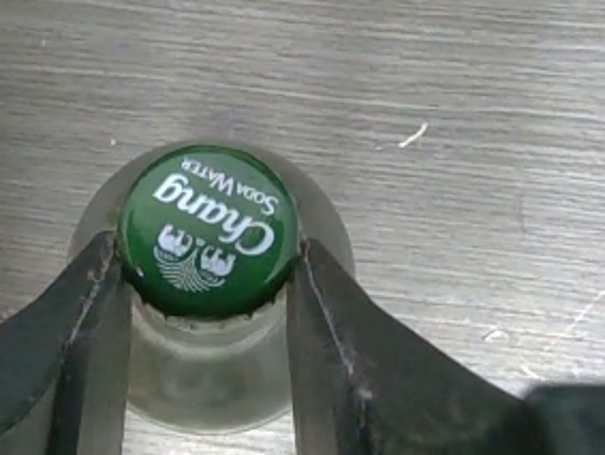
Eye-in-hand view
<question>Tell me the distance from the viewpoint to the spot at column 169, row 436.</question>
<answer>29.4cm</answer>
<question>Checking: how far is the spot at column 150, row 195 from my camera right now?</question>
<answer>12.3cm</answer>
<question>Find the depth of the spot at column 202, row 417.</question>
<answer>16.8cm</answer>
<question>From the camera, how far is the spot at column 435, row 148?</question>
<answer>29.7cm</answer>
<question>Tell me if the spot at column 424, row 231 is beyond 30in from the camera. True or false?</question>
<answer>false</answer>
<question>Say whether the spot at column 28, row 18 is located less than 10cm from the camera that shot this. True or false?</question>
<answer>false</answer>
